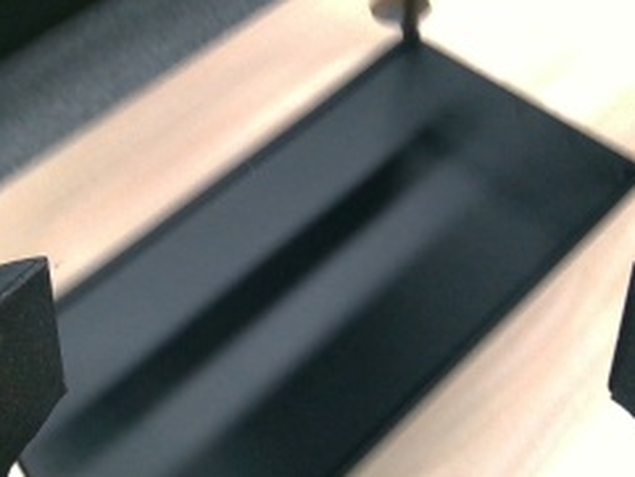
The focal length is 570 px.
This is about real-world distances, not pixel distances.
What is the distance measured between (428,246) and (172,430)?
202 millimetres

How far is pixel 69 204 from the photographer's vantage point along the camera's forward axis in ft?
1.437

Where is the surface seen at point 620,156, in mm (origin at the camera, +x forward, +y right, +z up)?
(424, 217, 58)

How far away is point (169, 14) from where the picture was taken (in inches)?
60.98

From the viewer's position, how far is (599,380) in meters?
0.341

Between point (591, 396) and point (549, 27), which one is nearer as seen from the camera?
point (591, 396)

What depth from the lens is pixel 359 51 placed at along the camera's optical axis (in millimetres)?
510

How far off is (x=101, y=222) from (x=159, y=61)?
113.8 centimetres

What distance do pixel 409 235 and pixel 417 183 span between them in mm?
46

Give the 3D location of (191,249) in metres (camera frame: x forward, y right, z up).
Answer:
(0.402, -0.090, -0.008)

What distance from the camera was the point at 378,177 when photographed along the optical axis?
0.425m

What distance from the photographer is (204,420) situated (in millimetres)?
335

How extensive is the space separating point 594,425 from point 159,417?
0.821 ft

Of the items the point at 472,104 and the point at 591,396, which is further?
the point at 472,104

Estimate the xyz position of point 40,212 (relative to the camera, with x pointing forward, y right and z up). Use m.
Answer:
(0.436, -0.217, 0.021)

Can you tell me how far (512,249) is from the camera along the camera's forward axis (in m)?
0.388

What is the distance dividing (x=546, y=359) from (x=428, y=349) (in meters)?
0.071

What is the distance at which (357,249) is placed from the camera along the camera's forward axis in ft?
1.290

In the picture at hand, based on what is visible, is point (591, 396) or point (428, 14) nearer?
point (591, 396)

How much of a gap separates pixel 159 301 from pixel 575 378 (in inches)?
10.39

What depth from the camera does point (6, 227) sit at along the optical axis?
42.9 cm
